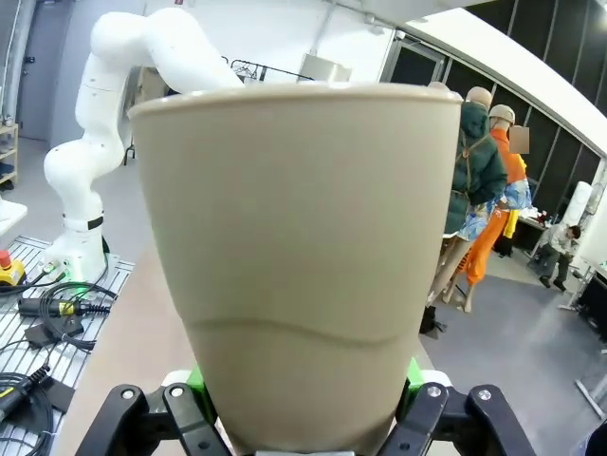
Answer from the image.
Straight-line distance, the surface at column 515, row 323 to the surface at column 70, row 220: 351cm.
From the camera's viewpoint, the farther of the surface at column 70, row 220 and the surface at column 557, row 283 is the surface at column 557, row 283.
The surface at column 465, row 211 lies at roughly 186cm from the camera.
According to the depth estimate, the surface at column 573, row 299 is 379cm from the camera.
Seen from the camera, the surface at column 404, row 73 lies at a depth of 389cm.
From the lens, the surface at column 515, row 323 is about 287cm away.
